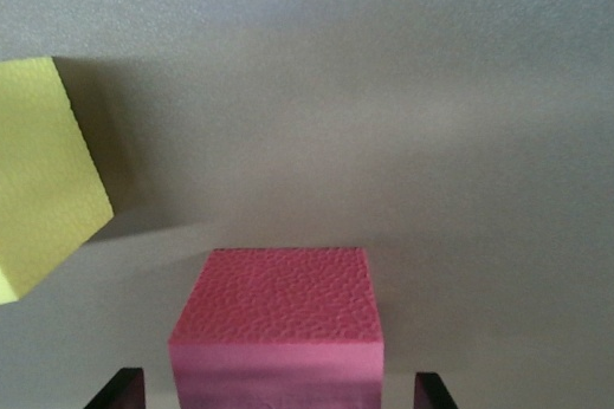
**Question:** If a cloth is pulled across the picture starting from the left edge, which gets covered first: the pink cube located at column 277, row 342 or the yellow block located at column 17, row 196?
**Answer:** the yellow block

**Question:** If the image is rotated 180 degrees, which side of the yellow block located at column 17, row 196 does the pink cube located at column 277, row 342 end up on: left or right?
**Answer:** left

